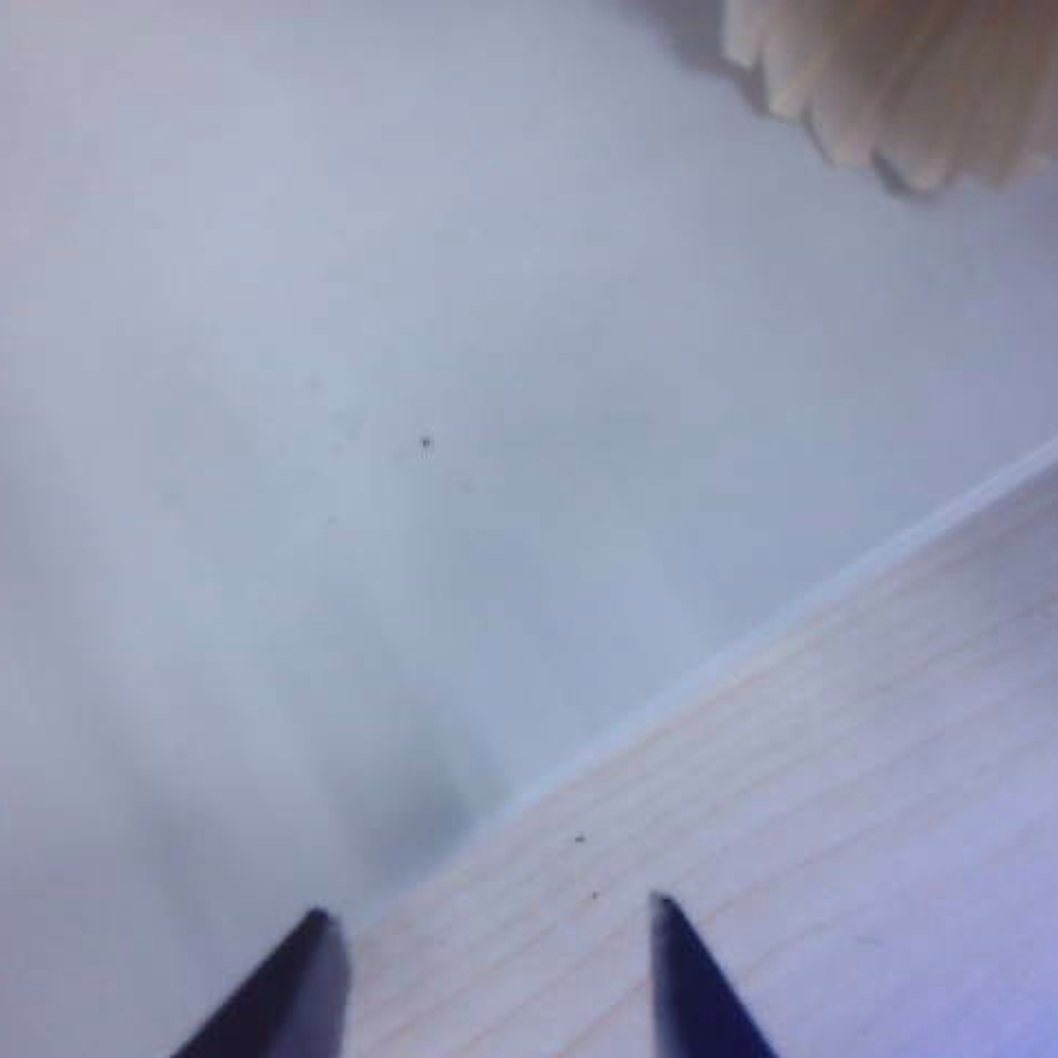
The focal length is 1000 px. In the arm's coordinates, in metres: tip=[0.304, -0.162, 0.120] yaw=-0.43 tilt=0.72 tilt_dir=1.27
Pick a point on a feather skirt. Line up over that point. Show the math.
Feather skirt: at (951, 76)
Where the gripper would land: (601, 833)
Error right in the picture ≈ 0.057 m
Error up in the picture ≈ 0.120 m
Picture right, in the arm's axes = (cos(yaw), sin(yaw)) = (cos(-0.43), sin(-0.43)) = (0.909, -0.417)
Picture up, in the arm's axes = (-sin(yaw), cos(yaw)) = (0.417, 0.909)
Move = error right × picture right + error up × picture up = 0.057 × (0.909, -0.417) + 0.120 × (0.417, 0.909) = (0.102, 0.085) m
Target = tip + move = (0.304, -0.162) + (0.102, 0.085) = (0.406, -0.077) m
Distance to move = √(0.102² + 0.085²) = 0.133 m
Lined up already (within 0.02 m)? 0.133 ≥ 0.02, so no
